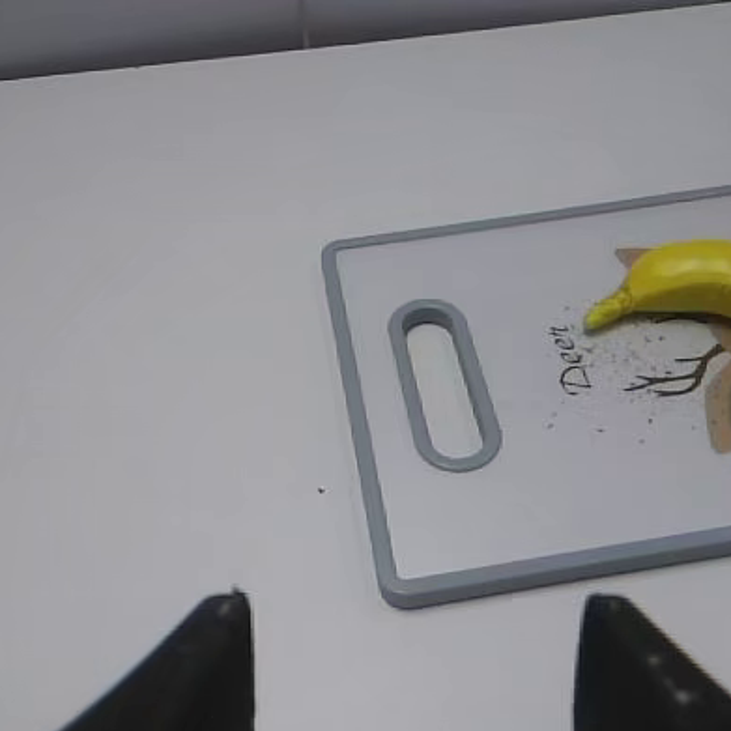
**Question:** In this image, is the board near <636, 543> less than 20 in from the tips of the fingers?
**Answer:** Yes.

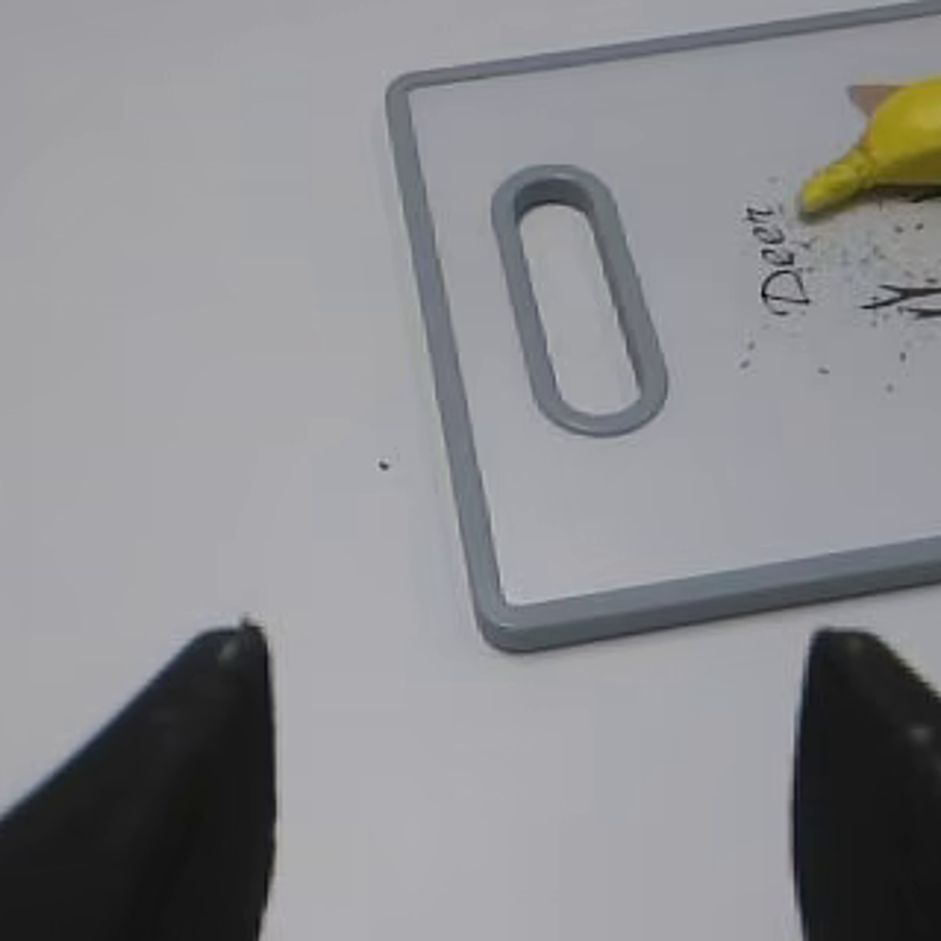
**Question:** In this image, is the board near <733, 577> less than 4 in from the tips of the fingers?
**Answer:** No.

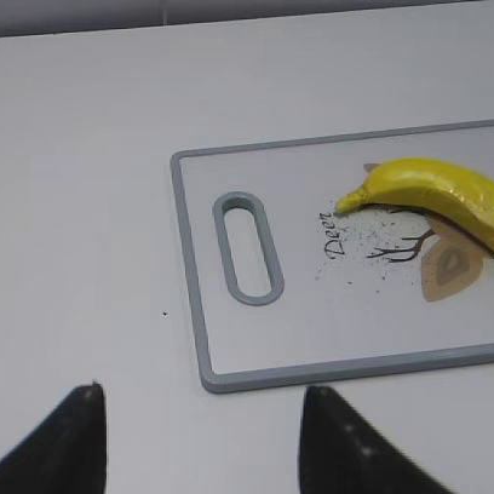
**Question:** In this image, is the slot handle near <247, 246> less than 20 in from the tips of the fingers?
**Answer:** Yes.

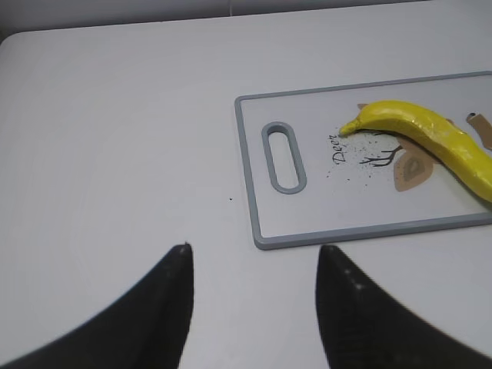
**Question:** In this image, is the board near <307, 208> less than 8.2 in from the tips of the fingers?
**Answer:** No.

